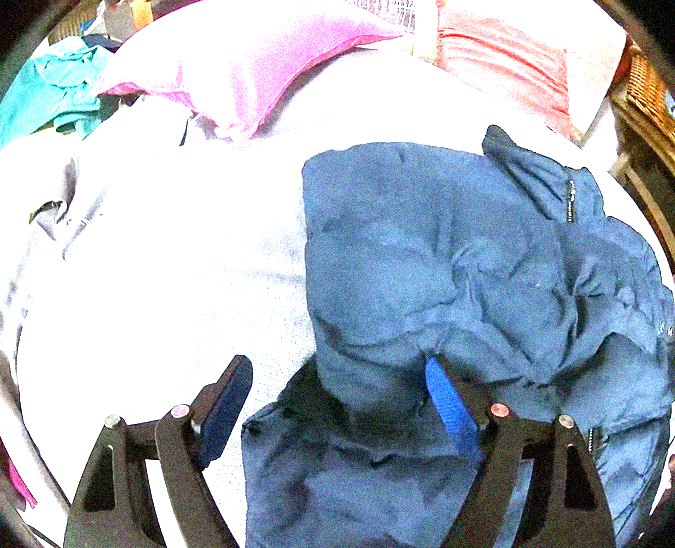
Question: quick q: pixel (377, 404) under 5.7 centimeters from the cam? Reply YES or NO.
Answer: NO

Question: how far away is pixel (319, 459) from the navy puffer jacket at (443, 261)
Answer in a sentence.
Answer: The direct distance between the navy puffer jacket at (443, 261) and pixel (319, 459) works out to 12 centimeters.

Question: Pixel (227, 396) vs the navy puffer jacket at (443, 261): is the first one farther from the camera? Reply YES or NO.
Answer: NO

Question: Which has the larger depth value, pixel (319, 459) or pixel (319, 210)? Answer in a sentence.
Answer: Of the pair pixel (319, 459) and pixel (319, 210), the one farther out is pixel (319, 210).

